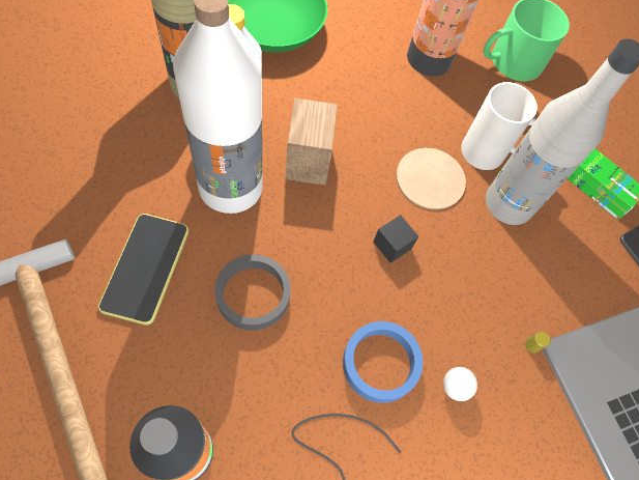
The camera's distance to the cylinder at (538, 342) comes out to 27.1 inches.
As far as I can tell, the bottle at (560, 139) is 24.9 inches from the camera.
Of the spot at pixel (512, 147) and the spot at pixel (85, 467), the one in front from the camera's view is the spot at pixel (85, 467).
Comparing how far the spot at pixel (175, 391) and the spot at pixel (520, 95) are from the camera, the nearer is the spot at pixel (175, 391).
From where the picture was taken, the spot at pixel (542, 182) is about 27.5 inches away.
In this photo, of the spot at pixel (584, 28) and the spot at pixel (577, 336), the one closer to the camera is the spot at pixel (577, 336).
From the bottle at (560, 139) to the spot at pixel (577, 336) it is 10.5 inches.
